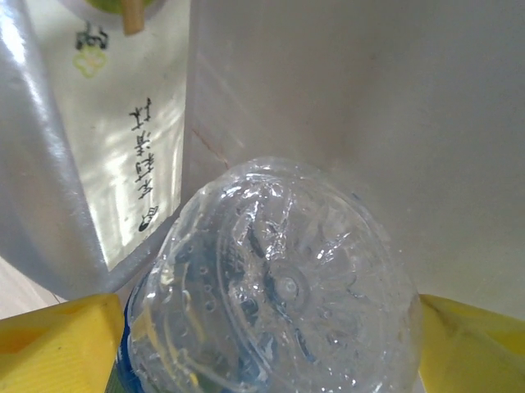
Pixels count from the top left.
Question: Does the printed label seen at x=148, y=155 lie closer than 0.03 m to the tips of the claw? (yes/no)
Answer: no

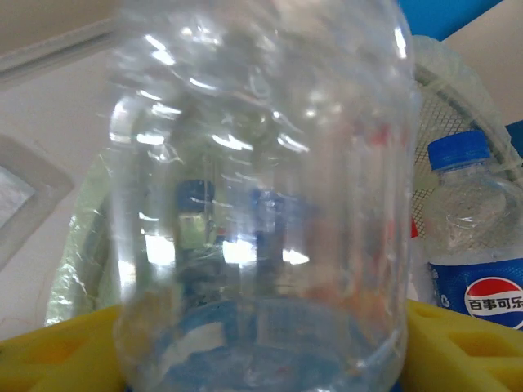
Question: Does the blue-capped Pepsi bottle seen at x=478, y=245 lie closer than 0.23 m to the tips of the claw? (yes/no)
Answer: yes

